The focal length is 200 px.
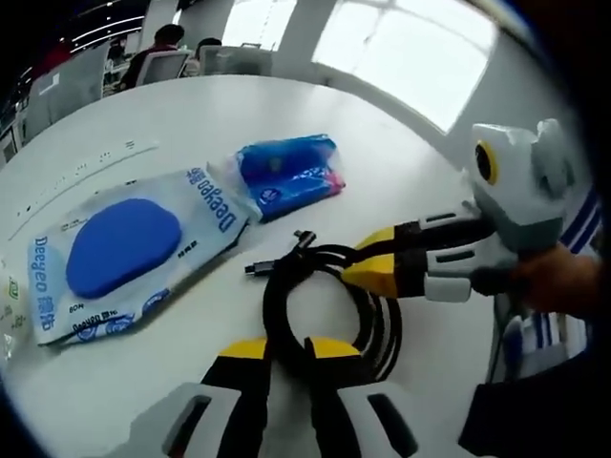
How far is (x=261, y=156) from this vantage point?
0.592 feet

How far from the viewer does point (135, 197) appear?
5.68 inches

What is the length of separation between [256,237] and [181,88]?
1.901 ft

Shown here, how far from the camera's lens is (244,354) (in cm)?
8.3

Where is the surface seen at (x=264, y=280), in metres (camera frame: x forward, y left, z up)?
(0.151, 0.026, -0.030)

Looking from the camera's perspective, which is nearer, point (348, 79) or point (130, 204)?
point (130, 204)

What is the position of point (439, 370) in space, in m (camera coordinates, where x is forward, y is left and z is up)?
(0.137, -0.143, -0.133)

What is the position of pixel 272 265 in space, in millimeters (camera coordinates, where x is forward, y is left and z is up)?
(149, 20, -19)

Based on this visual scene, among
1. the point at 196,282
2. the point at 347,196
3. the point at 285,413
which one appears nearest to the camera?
the point at 285,413

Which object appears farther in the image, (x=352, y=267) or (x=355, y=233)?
(x=355, y=233)

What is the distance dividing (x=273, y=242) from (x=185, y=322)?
0.318ft

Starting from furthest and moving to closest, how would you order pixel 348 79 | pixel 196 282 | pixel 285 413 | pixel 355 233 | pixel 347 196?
pixel 348 79 → pixel 347 196 → pixel 355 233 → pixel 196 282 → pixel 285 413

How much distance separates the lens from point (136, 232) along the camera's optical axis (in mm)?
124

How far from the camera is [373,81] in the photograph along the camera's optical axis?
164.1 cm

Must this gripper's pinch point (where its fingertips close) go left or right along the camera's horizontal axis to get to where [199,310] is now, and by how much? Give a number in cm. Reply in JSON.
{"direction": "left", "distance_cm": 6.7}

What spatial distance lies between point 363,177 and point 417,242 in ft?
0.612

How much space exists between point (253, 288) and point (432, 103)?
7.582 ft

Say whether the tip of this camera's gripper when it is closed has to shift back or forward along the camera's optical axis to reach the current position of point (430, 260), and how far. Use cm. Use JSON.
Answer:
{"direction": "back", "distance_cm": 1.9}

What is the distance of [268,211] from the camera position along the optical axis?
182 millimetres

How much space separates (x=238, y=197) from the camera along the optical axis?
18.5 cm

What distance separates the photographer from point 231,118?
11.84 inches

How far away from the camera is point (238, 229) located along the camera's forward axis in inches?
6.04

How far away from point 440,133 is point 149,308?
2289 mm

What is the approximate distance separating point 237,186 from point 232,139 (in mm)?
121

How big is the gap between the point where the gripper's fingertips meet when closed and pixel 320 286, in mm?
43

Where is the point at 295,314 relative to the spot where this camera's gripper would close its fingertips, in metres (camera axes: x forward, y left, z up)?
(0.017, 0.000, -0.003)

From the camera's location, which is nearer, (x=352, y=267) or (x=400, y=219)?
(x=352, y=267)
